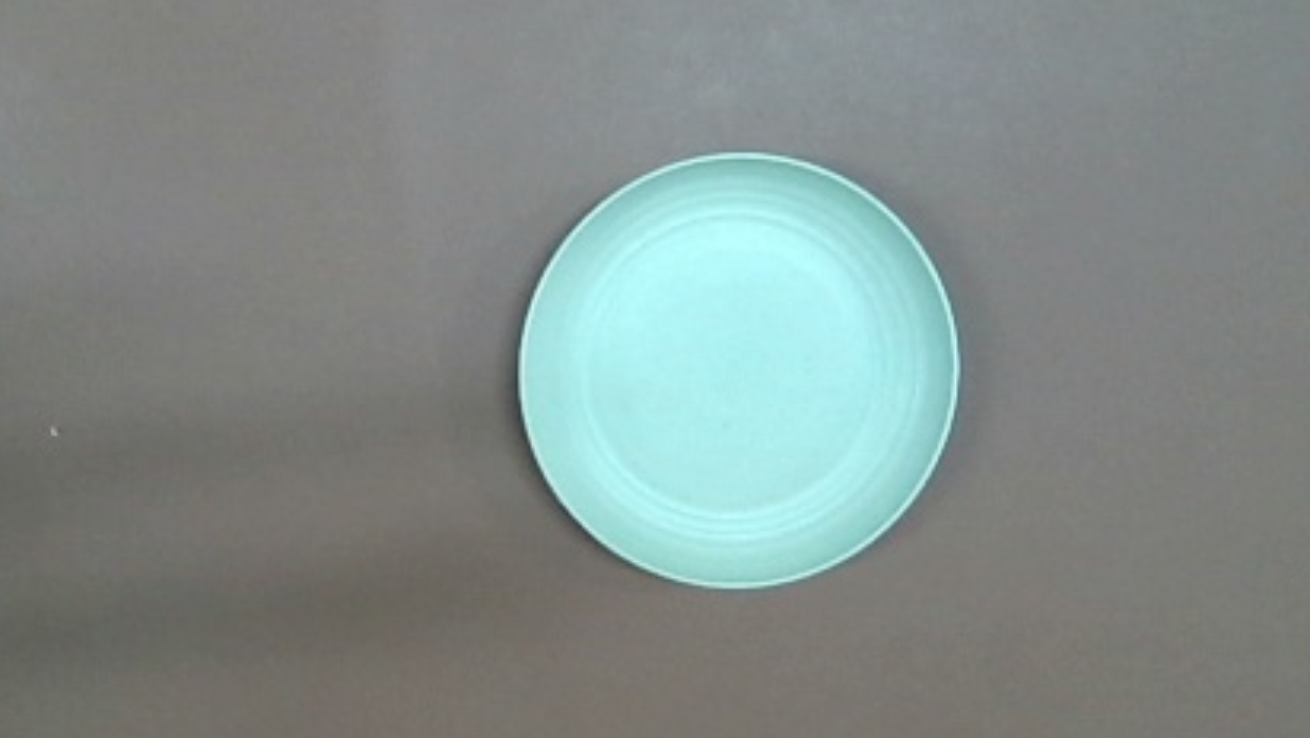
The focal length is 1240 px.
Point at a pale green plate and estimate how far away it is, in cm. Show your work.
Position in the image: (742, 335)
Opposite edges: (583, 526), (891, 218)
Size in the image = √((891 - 583)² + (526 - 218)²) = 436 px
True size ≈ 22.2 cm
Distance = focal length · true size / size in the image = 1240 · 22.2 / 436 = 63.1 cm
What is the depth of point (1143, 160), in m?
0.629
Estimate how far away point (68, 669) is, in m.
0.675
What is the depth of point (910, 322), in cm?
63.0
